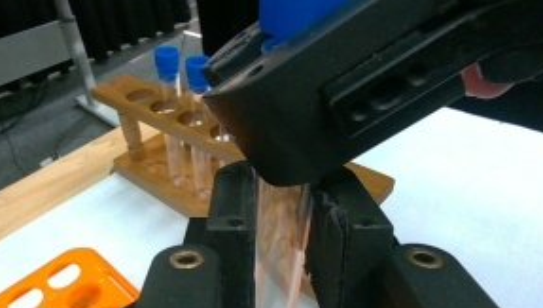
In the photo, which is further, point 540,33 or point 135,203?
point 135,203

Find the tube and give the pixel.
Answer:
(277,276)

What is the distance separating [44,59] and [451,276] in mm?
1799

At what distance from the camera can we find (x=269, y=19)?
0.252ft

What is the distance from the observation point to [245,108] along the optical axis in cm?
7.2

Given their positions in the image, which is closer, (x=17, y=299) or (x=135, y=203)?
(x=17, y=299)

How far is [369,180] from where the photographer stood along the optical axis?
8.58 inches

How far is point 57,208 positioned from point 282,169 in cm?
31.7

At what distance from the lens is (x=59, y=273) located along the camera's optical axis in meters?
0.237

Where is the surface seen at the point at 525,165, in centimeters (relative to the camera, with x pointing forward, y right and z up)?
(36.2, 21.4, -1.0)

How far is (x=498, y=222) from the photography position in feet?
1.009

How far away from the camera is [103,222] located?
31.8 cm

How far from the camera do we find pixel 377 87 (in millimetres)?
72

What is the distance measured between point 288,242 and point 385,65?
36 mm

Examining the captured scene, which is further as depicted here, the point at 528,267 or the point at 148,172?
the point at 148,172

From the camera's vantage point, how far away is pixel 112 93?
0.316 metres

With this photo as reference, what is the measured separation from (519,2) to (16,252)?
0.340 metres

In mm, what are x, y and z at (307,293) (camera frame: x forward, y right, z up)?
(257, 22, -89)
